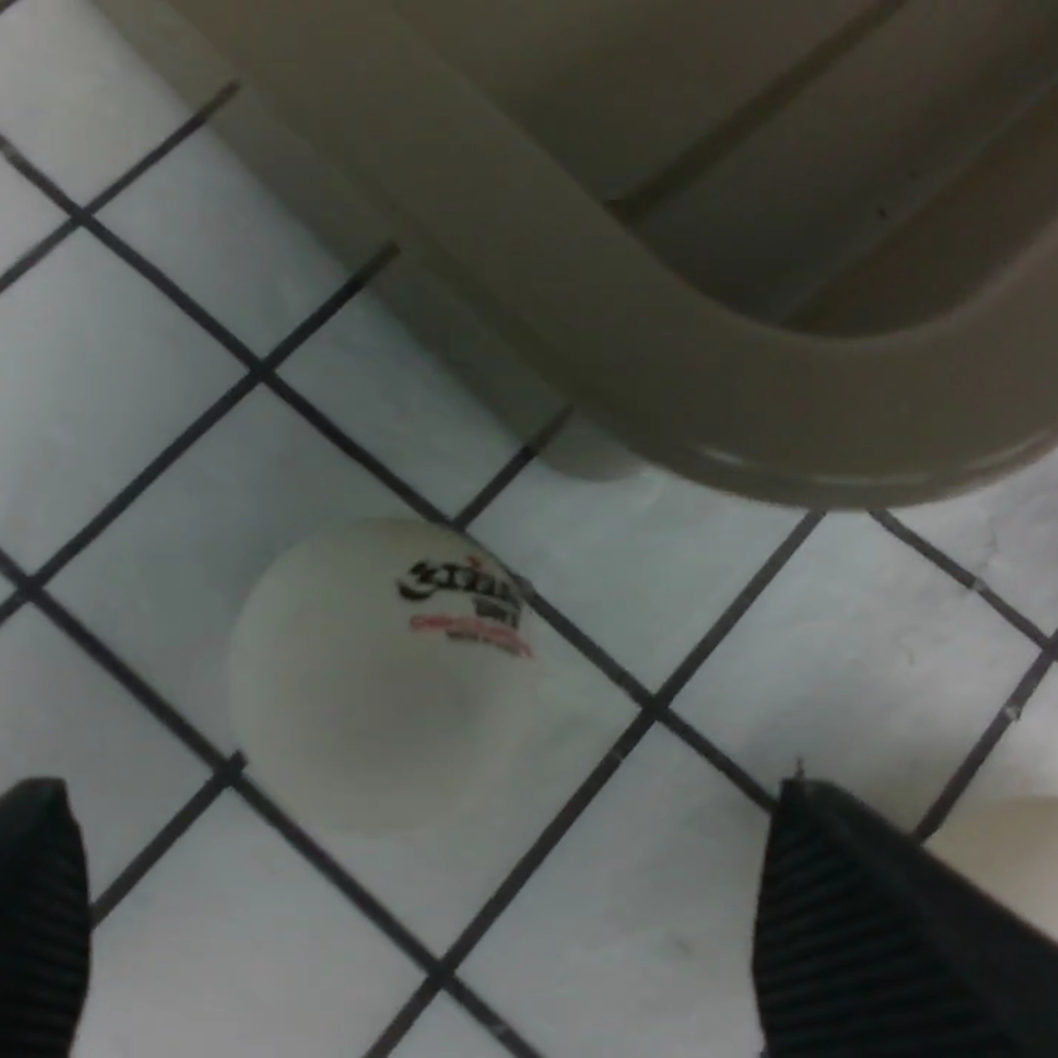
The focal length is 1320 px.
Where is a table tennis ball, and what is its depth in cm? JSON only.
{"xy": [381, 659], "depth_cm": 16.2}
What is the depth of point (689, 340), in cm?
12.0
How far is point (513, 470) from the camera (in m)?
0.212
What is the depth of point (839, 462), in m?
0.117
